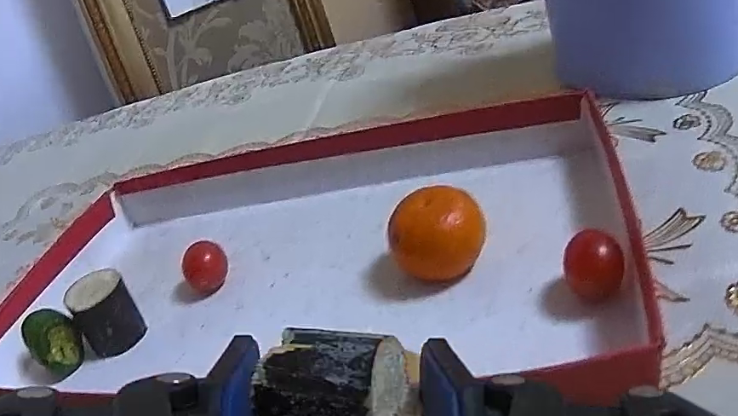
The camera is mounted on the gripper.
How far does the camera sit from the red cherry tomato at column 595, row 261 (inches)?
In this image, the depth of the red cherry tomato at column 595, row 261 is roughly 9.0 in.
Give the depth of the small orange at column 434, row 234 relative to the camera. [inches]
The small orange at column 434, row 234 lies at roughly 10.5 in from the camera.
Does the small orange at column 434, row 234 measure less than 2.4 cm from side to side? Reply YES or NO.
NO
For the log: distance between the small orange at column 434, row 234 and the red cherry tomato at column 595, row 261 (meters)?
A straight line from the small orange at column 434, row 234 to the red cherry tomato at column 595, row 261 would be 0.070 m long.
